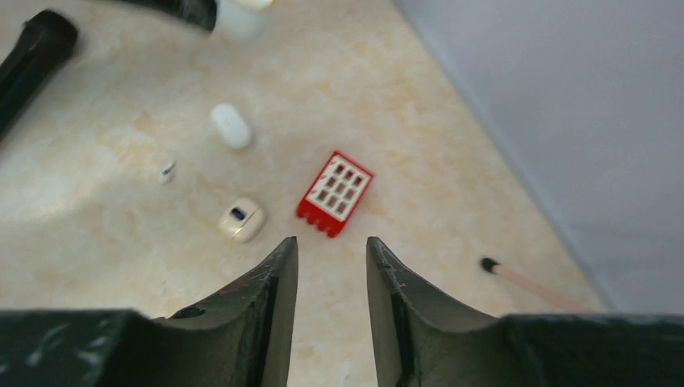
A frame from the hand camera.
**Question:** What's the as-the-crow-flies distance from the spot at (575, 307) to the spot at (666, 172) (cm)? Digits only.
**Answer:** 22.3

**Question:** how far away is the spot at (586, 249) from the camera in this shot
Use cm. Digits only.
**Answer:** 57.2

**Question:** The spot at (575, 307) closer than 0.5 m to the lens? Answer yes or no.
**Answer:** Yes.

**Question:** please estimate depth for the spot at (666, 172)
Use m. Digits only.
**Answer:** 0.436

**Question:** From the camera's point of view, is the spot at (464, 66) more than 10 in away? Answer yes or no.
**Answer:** Yes.

